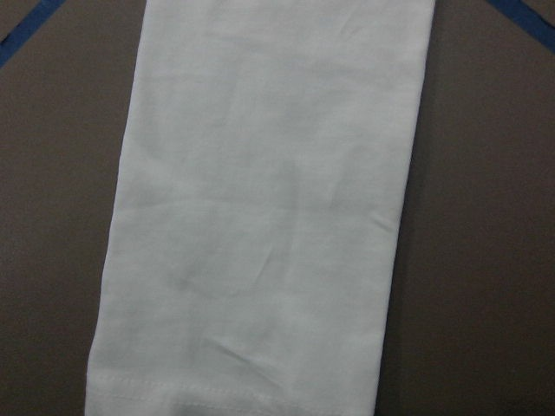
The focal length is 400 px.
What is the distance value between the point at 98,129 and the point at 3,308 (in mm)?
91

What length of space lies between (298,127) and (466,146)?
0.234ft

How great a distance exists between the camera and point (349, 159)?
17.0 cm

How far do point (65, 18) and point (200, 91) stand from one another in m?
0.080

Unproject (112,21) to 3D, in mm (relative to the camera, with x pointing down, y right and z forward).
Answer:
(-90, -79, 192)

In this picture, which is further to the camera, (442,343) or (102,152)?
(102,152)

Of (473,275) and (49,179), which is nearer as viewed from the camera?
(473,275)

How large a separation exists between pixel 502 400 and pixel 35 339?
0.197 metres

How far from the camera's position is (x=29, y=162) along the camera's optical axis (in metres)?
0.187

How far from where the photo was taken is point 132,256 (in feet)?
0.573

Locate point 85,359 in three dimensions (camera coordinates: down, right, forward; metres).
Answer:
(0.064, -0.083, 0.174)

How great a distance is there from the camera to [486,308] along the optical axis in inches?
6.41

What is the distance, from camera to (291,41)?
0.585ft

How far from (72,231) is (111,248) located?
0.069 ft

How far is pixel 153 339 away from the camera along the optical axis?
170 millimetres

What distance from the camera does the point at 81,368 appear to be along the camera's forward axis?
174 millimetres

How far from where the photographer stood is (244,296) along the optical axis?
0.552 feet

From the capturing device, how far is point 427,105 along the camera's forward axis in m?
0.173

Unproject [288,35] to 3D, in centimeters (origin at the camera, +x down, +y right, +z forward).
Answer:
(-7.7, 0.5, 17.9)

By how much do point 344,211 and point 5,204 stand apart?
15.4 centimetres
